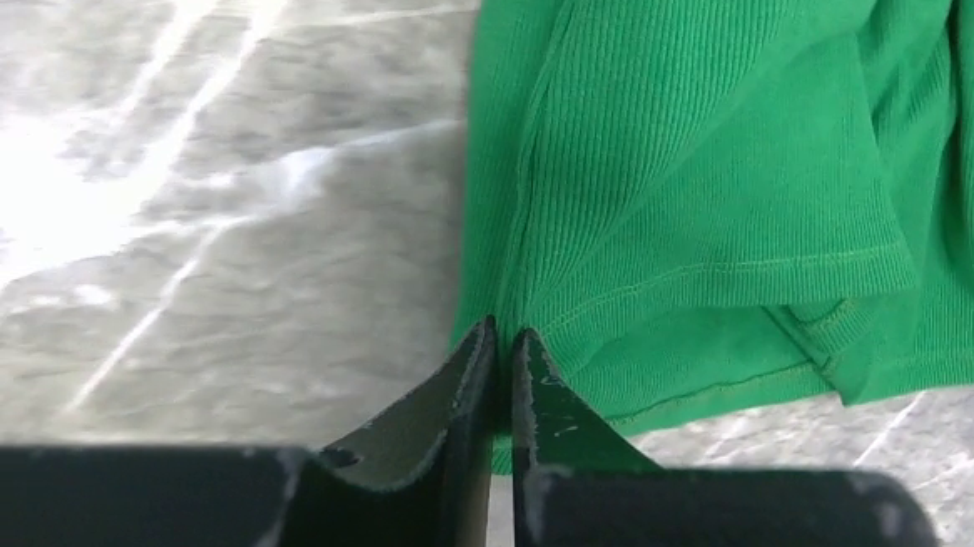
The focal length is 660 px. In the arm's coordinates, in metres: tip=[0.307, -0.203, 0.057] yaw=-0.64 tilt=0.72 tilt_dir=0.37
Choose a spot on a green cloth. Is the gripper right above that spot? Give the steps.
Green cloth: at (755, 69)
Where the gripper would land: (464, 300)
Gap right in the image: about 0.077 m
Gap up in the image: about 0.060 m
Image right, in the arm's axes = (cos(yaw), sin(yaw)) = (cos(-0.64), sin(-0.64)) = (0.802, -0.597)
Image up, in the arm's axes = (-sin(yaw), cos(yaw)) = (0.597, 0.802)
Move = gap right * image right + gap up * image up = 0.077 * (0.802, -0.597) + 0.060 * (0.597, 0.802) = (0.098, 0.002) m
Target = tip + move = (0.307, -0.203) + (0.098, 0.002) = (0.405, -0.201) m
Length of the move = sqrt(0.098^2 + 0.002^2) = 0.098 m
Lined up (within 0.02 m)? 0.098 >= 0.02, so no
